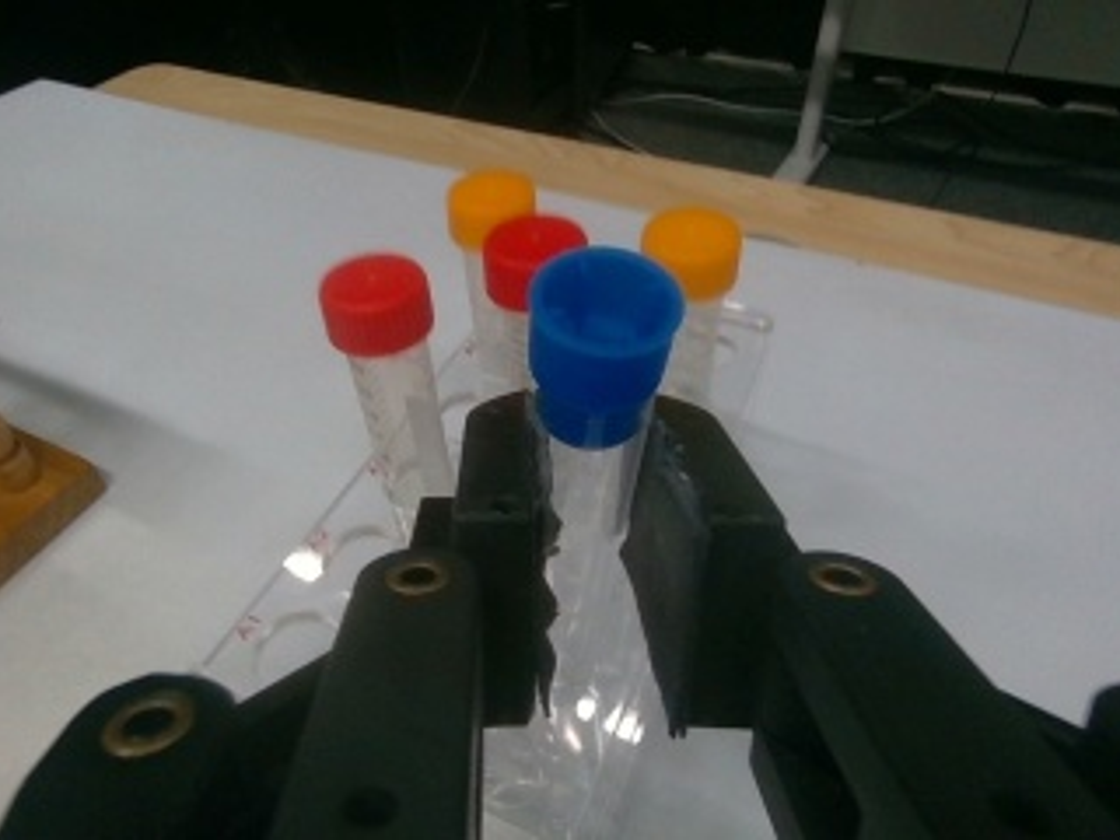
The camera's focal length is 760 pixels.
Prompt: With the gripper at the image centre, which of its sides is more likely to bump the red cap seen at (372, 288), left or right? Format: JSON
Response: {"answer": "left"}

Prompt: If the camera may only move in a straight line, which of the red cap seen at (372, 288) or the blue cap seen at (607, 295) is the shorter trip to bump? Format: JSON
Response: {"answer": "the blue cap"}

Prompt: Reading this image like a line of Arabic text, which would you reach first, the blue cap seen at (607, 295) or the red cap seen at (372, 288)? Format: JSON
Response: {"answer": "the blue cap"}

